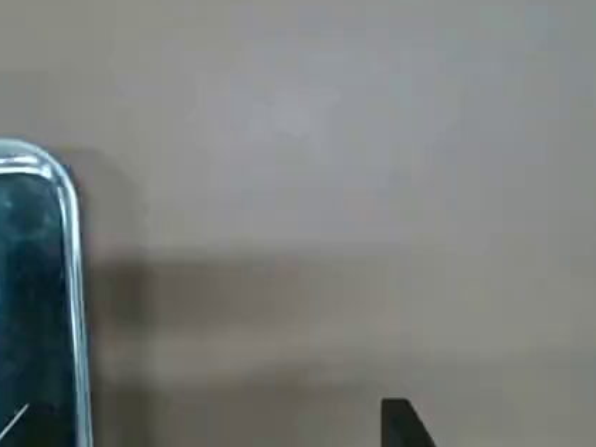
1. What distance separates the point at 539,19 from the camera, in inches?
9.2 inches
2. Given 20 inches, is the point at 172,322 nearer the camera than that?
yes
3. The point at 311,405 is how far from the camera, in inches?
9.3 inches
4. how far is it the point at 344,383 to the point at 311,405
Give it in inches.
0.7 inches
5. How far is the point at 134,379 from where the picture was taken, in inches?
9.0 inches
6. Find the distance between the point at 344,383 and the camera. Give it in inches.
9.3 inches
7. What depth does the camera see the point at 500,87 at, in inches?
9.2 inches
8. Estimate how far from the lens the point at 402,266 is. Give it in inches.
9.3 inches
